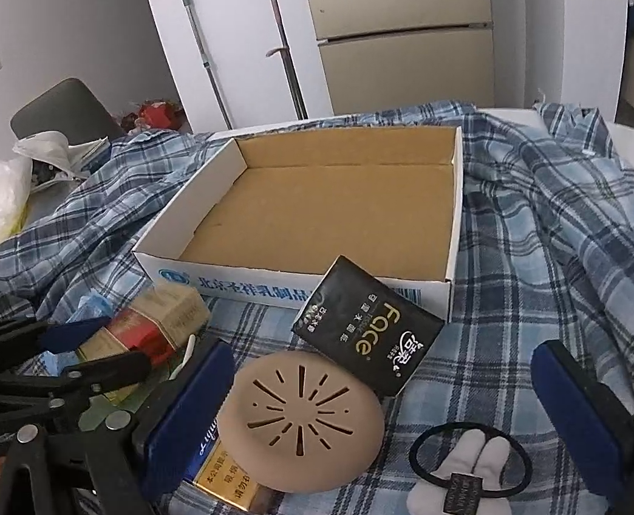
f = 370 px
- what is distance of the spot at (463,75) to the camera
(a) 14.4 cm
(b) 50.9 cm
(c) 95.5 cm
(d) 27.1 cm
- c
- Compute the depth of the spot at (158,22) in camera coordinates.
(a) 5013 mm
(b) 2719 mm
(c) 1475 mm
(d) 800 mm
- c
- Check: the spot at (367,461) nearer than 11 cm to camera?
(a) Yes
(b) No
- b
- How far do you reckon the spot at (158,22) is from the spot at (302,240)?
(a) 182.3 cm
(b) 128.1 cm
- a
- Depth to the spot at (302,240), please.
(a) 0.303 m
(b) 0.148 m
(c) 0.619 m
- a
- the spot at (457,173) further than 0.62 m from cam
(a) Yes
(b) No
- b
